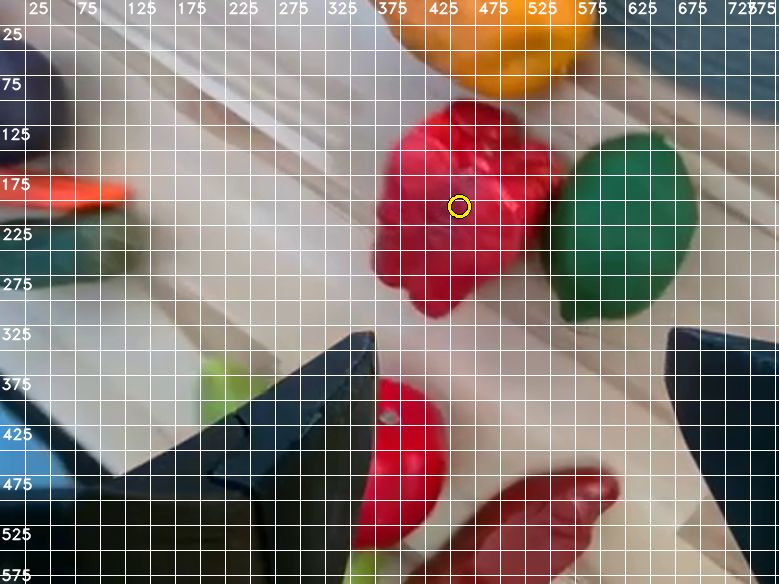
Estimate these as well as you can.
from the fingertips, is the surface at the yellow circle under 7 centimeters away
No.
